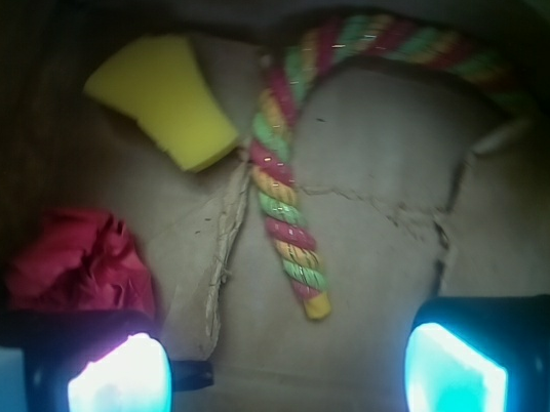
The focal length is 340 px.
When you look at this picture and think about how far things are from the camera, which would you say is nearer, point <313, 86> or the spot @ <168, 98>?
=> spot @ <168, 98>
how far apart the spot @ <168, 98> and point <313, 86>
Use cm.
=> 7.6
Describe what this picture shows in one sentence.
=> A dim view from a gripper, with its two brightly glowing fingertips at the bottom, shows a yellow sponge-like piece, a crumpled red item and a curved, twisted stick striped in red, green and yellow lying on worn brown cardboard.
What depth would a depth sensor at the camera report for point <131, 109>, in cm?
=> 13.3
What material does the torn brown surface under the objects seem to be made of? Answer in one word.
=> Cardboard
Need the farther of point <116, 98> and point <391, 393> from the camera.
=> point <391, 393>
